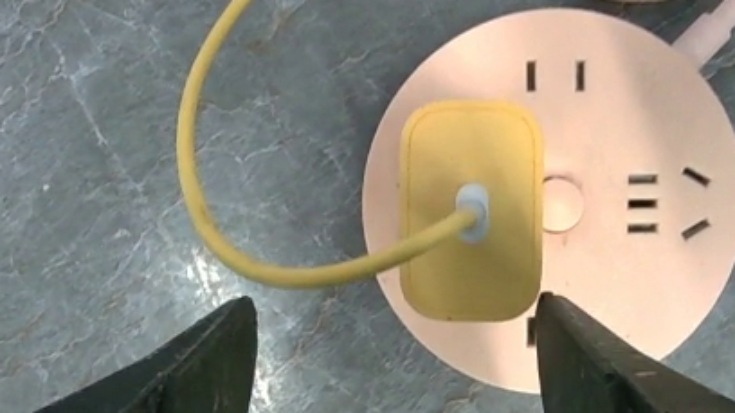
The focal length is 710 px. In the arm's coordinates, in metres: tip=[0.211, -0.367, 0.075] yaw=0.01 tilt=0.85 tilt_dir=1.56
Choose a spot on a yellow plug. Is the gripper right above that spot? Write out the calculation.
Yellow plug: pixel (471, 148)
Spot straight below the gripper: (392, 292)
Error right in the image: about 0.014 m
Error up in the image: about 0.034 m
Image right, in the arm's axes = (cos(yaw), sin(yaw)) = (cos(0.01), sin(0.01)) = (1.000, 0.010)
Image up, in the arm's axes = (-sin(yaw), cos(yaw)) = (-0.010, 1.000)
Move = error right * image right + error up * image up = 0.014 * (1.000, 0.010) + 0.034 * (-0.010, 1.000) = (0.014, 0.034) m
Target = tip + move = (0.211, -0.367) + (0.014, 0.034) = (0.225, -0.333) m
Length of the move = sqrt(0.014^2 + 0.034^2) = 0.037 m
Lined up (within 0.02 m)? 0.037 >= 0.02, so no
